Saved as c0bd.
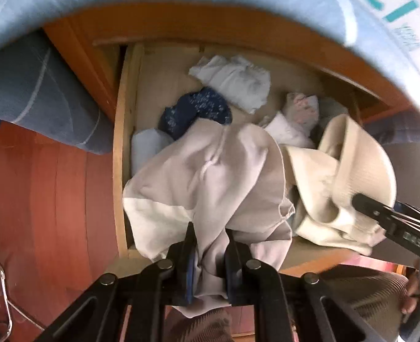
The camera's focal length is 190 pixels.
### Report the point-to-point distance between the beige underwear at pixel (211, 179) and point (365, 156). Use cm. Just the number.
20.4

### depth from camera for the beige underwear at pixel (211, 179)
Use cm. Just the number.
11.8

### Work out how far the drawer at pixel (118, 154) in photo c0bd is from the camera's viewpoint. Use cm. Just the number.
18.1

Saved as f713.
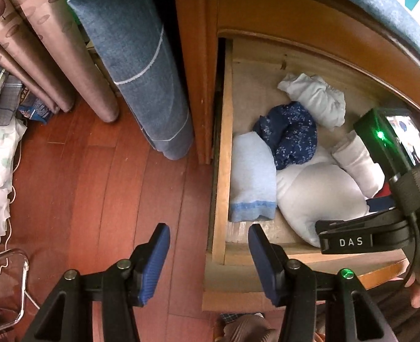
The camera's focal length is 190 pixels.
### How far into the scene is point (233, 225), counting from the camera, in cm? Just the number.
22.1

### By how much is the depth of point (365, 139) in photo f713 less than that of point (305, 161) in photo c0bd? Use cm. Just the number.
9.0

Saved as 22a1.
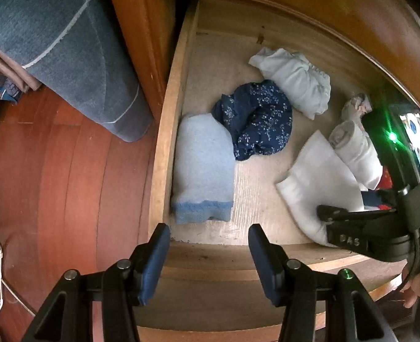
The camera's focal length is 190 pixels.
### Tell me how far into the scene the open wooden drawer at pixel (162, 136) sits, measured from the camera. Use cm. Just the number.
13.0

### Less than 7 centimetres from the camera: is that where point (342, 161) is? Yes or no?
No.

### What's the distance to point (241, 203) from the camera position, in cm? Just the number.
19.9

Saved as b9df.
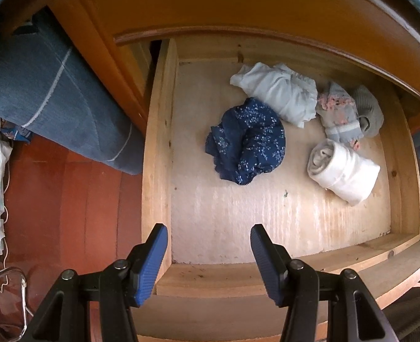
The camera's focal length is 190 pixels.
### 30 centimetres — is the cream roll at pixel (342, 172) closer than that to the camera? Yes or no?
Yes.

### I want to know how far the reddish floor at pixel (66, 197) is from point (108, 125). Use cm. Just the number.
45.2

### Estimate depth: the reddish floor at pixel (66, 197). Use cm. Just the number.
44.2

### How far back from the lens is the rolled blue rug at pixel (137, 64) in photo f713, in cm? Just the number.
9.9

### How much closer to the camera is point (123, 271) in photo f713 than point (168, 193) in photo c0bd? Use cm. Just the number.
5.7

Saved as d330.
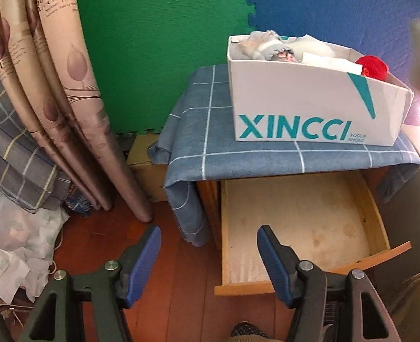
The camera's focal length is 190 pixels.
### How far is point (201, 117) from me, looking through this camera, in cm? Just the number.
29.9

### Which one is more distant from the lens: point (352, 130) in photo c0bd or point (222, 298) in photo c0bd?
point (352, 130) in photo c0bd

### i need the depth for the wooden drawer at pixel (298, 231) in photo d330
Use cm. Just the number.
36.4

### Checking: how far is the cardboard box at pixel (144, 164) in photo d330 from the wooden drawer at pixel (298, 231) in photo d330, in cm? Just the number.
49.5

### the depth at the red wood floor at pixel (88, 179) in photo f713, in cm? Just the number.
49.1

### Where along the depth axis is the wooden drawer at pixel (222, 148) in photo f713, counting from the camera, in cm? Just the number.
17.2

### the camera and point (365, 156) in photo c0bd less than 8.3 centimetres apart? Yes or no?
No.

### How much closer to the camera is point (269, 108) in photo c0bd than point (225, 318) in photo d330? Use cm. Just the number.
17.2

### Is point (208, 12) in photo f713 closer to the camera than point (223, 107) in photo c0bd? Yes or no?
Yes.

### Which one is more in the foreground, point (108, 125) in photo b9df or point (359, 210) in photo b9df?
point (108, 125) in photo b9df

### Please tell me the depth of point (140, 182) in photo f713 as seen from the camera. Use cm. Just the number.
48.9

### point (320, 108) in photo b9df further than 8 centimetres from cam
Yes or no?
Yes.

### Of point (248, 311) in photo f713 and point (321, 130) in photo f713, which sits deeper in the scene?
point (321, 130) in photo f713

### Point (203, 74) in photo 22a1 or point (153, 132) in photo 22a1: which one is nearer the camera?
point (203, 74) in photo 22a1

